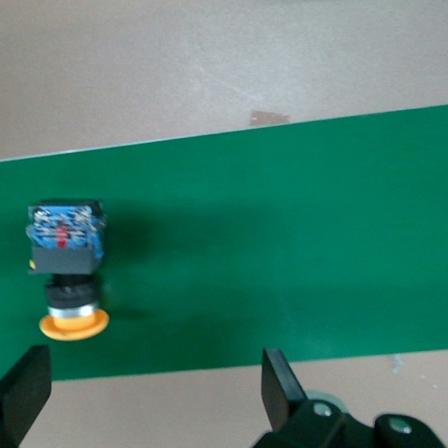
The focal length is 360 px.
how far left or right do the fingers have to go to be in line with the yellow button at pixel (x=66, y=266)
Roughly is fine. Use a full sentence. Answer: The lateral shift required before the jaws line up with the yellow button at pixel (x=66, y=266) is 2 inches left.
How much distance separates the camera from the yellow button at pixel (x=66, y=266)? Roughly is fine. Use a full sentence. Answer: The distance from the camera to the yellow button at pixel (x=66, y=266) is 7 inches.
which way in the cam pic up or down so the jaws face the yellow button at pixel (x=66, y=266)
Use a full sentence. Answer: For the fingers to point right at the yellow button at pixel (x=66, y=266), the wrist-cam view says move up.
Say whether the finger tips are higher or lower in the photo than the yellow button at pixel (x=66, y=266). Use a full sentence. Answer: The finger tips are lower in the photo.
